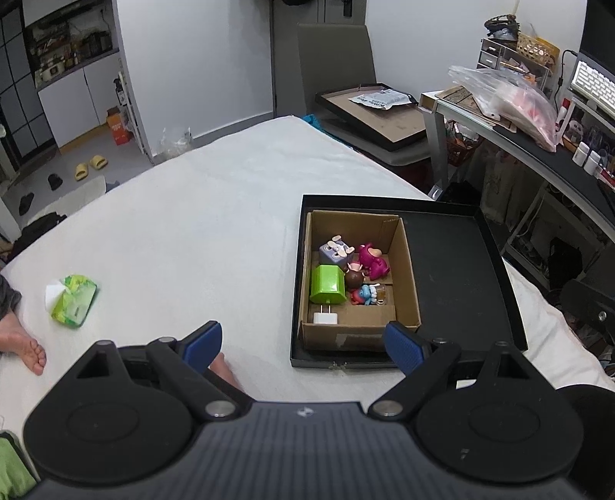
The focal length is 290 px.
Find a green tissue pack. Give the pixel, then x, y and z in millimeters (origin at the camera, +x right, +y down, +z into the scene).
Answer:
(73, 300), at (-429, 83, 401)

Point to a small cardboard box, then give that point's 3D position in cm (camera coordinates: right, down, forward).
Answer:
[406,265], at (15.0, 1.5, 40.0)

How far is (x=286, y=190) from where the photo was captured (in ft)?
2.093

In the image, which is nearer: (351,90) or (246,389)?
(246,389)

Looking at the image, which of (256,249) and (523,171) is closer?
(256,249)

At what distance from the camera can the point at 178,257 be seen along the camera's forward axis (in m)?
0.515

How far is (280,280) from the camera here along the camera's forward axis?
48.4cm

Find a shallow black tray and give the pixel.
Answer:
[461,269]

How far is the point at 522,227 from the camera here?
2.371ft

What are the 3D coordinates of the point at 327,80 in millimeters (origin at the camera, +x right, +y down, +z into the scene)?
(92, -662, 935)

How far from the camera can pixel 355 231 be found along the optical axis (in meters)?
0.470

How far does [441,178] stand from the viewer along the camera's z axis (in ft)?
2.734

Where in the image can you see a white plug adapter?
(325,318)

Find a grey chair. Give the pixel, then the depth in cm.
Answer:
(334,65), 92.2 cm

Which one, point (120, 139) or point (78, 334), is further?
point (120, 139)

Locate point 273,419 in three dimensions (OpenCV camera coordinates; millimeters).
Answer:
(-7, 36, 55)

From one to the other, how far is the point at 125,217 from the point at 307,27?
871mm

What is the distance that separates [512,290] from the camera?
42.5 cm

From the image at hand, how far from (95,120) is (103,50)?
0.700 metres

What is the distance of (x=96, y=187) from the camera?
4.671ft

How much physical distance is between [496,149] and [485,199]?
0.173 meters

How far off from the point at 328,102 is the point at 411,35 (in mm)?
486

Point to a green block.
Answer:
[327,285]
